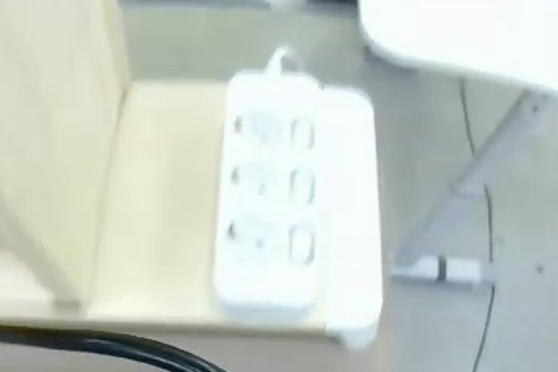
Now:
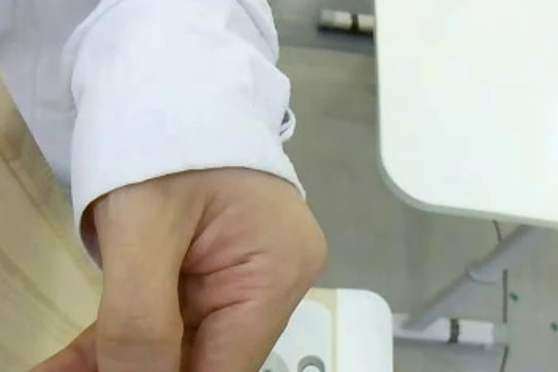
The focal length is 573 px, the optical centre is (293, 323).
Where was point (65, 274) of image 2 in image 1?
[97, 36]
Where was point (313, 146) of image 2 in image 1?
hidden
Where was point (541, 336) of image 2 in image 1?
[527, 278]
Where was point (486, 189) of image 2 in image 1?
[455, 52]
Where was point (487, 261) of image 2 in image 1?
[468, 174]
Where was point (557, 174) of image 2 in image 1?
[519, 47]
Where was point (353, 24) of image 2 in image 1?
out of view
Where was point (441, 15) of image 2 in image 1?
out of view
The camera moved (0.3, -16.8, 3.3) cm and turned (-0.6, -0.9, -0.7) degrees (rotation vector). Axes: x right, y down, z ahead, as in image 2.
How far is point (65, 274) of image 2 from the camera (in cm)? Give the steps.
Match in image 1: (97, 36)
Lens distortion: too large to triangulate
Depth by eye ≈ 30.0 cm
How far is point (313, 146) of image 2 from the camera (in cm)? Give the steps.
Match in image 1: hidden, so can't triangulate
Depth by eye ≈ 154.1 cm
